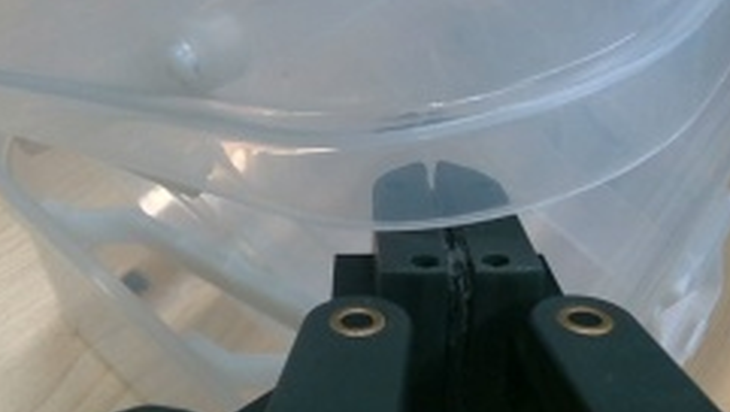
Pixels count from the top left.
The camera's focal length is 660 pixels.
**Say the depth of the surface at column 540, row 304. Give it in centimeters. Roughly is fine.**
roughly 8 cm

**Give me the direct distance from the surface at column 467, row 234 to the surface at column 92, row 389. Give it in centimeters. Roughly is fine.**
roughly 20 cm

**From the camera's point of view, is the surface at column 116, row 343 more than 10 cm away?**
yep

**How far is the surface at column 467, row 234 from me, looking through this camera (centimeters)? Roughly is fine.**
roughly 10 cm

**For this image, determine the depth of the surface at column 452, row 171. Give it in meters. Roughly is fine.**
roughly 0.12 m

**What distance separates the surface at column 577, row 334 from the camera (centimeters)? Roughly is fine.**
roughly 7 cm

